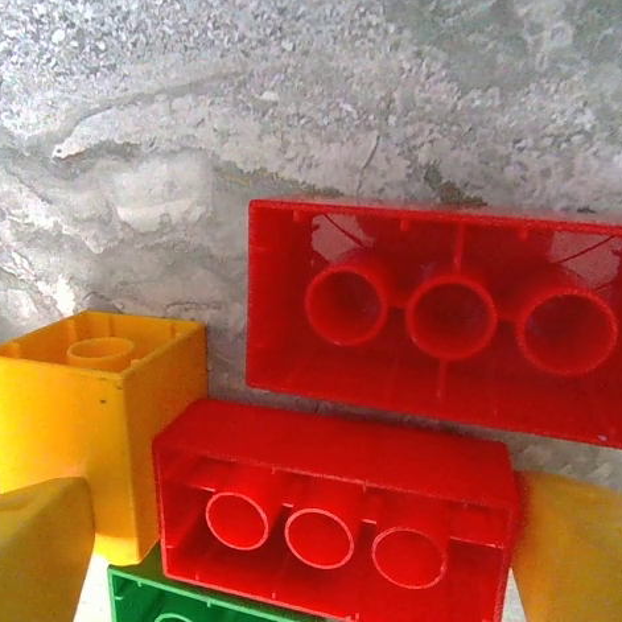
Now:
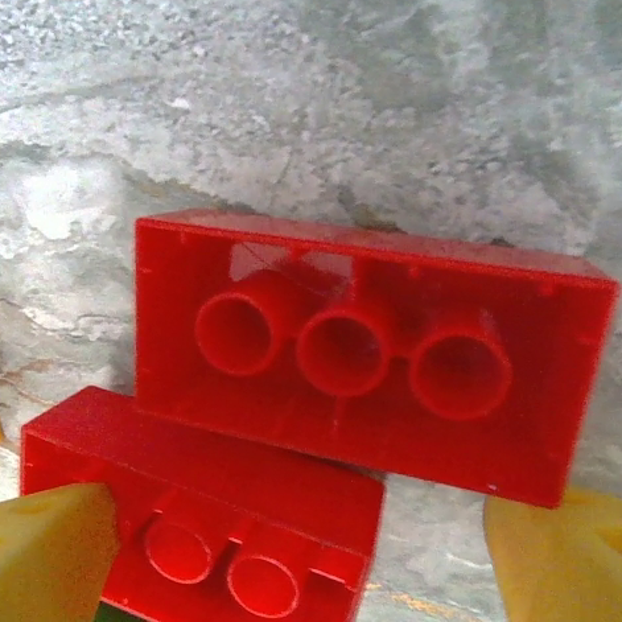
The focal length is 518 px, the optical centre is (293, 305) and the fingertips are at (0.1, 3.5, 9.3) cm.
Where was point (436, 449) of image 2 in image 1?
[547, 402]
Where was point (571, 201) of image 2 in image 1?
out of view
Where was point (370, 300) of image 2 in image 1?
[474, 266]
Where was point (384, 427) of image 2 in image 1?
[492, 385]
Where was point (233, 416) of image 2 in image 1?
[344, 384]
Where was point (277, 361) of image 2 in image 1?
[384, 329]
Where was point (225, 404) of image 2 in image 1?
[333, 374]
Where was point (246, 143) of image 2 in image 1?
[334, 130]
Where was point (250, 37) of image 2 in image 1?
[337, 30]
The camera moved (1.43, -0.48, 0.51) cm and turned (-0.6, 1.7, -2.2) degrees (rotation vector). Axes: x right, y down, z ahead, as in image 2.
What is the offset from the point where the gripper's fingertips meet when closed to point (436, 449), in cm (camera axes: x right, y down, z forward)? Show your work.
Same point in image 1: (547, 402)
Lens distortion: small
Corrected for the turn = (547, 402) rotated by (0.6, -1.7, 2.2) degrees = (524, 404)
Shift in x = 524 - 436 = 88 px
Pixels from centre = 524 - 293 = 231 px
Depth = (focal length · move right - pixels from centre · move ahead) / shift = (518 · 1.43 - 231 · 0.51) / 88 = (740.74 - 117.81) / 88 = 622.93 / 88 = 7.1 cm
Right of the camera = (x - centre x) · depth / focal length = (436 - 293) · 7.1 / 518 = 2.0 cm
Down from the camera = (y - centre y) · depth / focal length = (449 - 305) · 7.1 / 518 = 2.0 cm
From the fingertips = (right, down, depth) - fingertips = (2.0, 2.0, 7.1) - (0.1, 3.5, 9.3) = (1.9, -1.5, -2.2) cm
Would closing now pinch that exact spot? no
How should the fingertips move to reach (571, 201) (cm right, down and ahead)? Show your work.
Same point in image 1: out of view, so can't triangulate
Estimated depth ≈ 7.9 cm
Right of the camera = (x - centre x) · depth / focal length = (571 - 293) · 7.9 / 518 = 4.2 cm
Down from the camera = (y - centre y) · depth / focal length = (201 - 305) · 7.9 / 518 = -1.6 cm
From the fingertips = (right, down, depth) - fingertips = (4.2, -1.6, 7.9) - (0.1, 3.5, 9.3) = (4.1, -5.1, -1.4) cm
Would closing now pinch that exact spot? no
